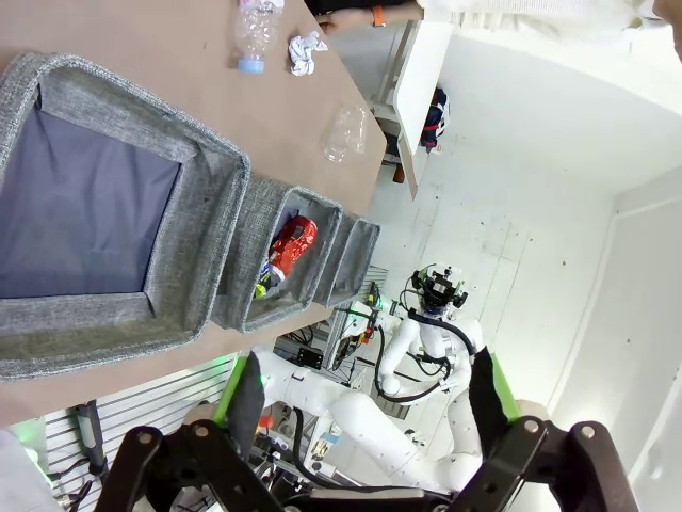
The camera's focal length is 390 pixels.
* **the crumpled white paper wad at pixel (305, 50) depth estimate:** 52 cm
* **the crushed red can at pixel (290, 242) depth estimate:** 68 cm
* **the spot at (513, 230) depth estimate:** 365 cm
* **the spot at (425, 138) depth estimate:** 255 cm
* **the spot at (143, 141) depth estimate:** 34 cm
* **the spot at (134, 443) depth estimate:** 9 cm
